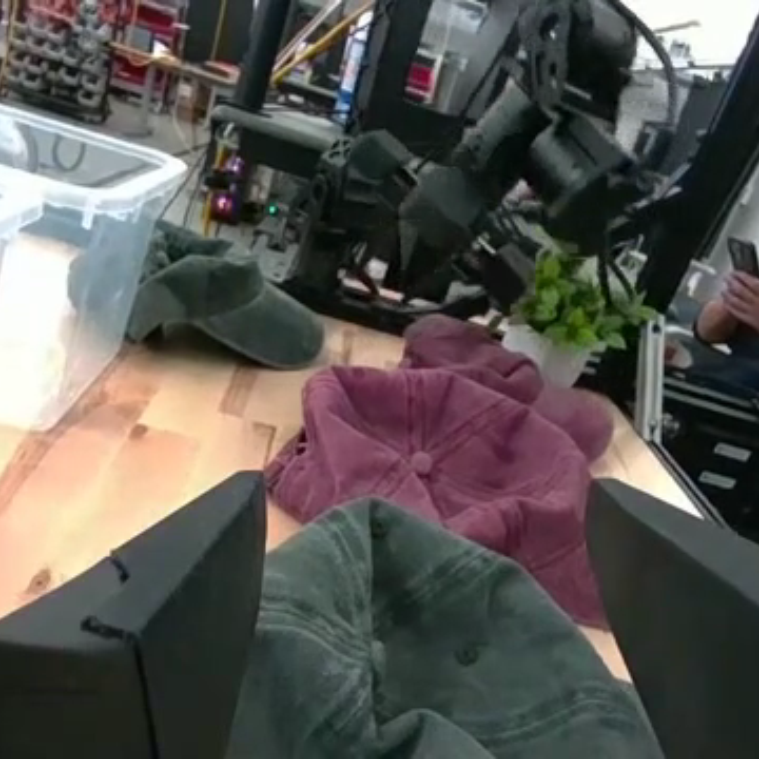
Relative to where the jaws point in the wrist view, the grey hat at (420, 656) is 15 centimeters down.
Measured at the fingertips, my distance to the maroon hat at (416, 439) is 37 centimeters.
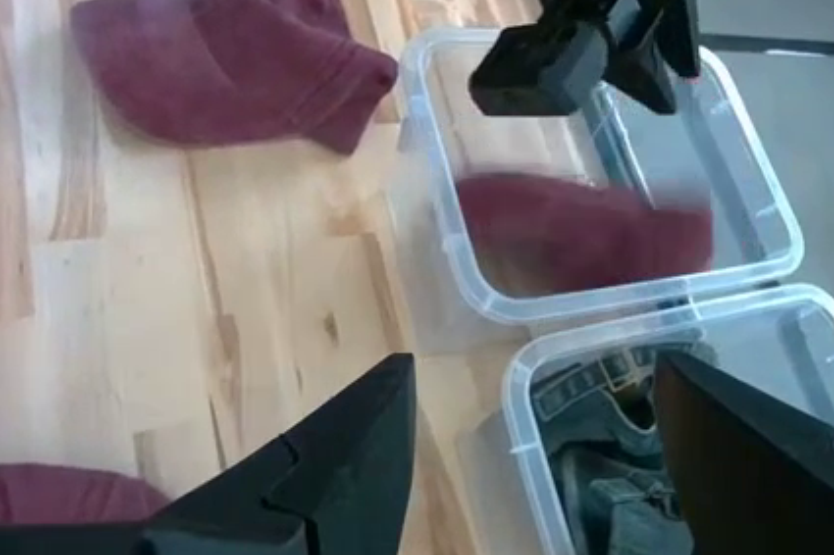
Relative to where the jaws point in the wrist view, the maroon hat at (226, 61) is 4 centimeters up.
